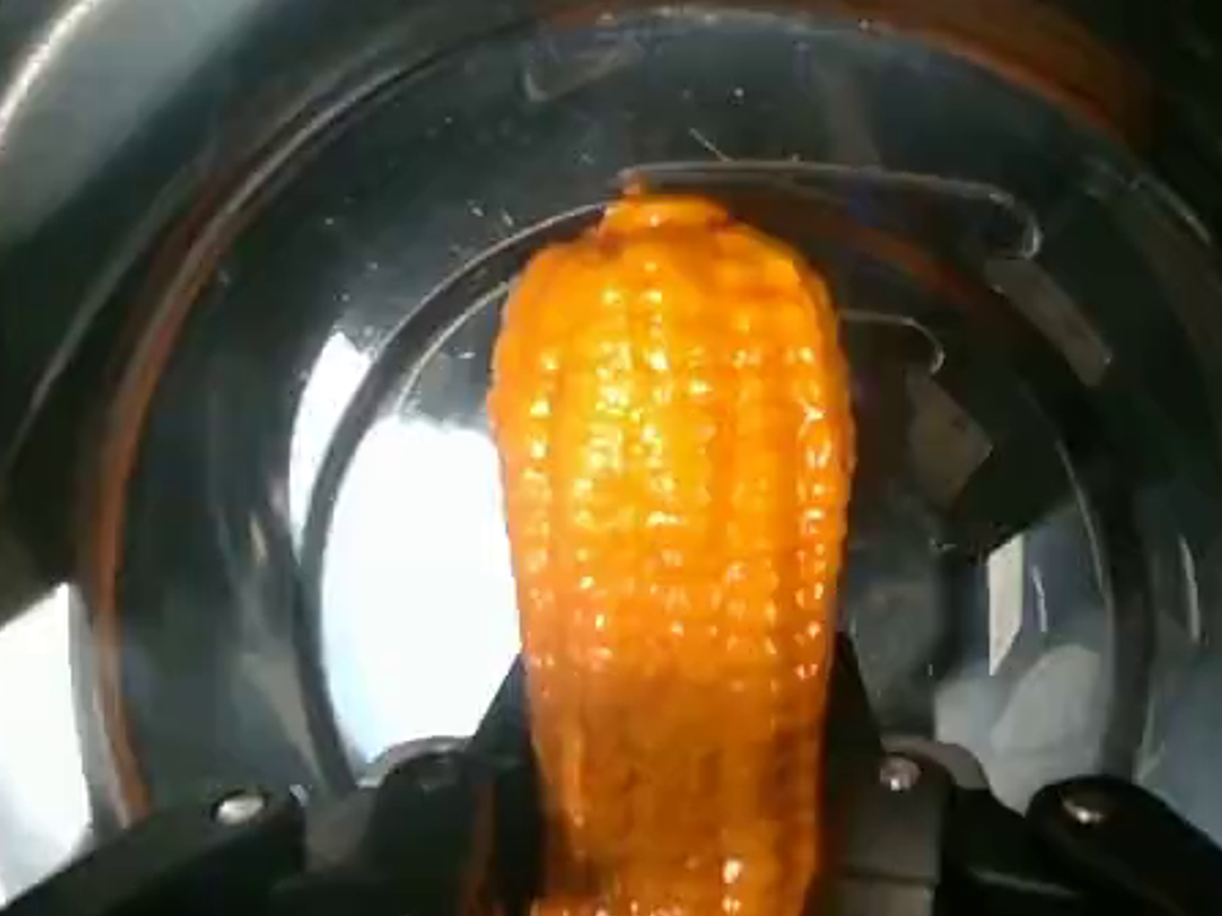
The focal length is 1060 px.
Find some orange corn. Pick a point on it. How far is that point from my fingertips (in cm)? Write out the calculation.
Where the fingertips would meet: at (694, 679), depth: about 15.6 cm
Orange corn: at (673, 419), depth: about 10.8 cm
Forward = object depth - fingertip depth = 10.8 - 15.6 = -4.8 cm
Right of the fingertips: about 0.0 cm
Down from the fingertips: about -4.3 cm
Straight-line distance = sqrt(forward^2 + right^2 + down^2) = sqrt((-4.8)^2 + 0.0^2 + (-4.3)^2) = 6.4 cm
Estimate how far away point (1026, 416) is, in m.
0.168
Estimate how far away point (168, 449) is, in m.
0.171
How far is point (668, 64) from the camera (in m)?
0.165
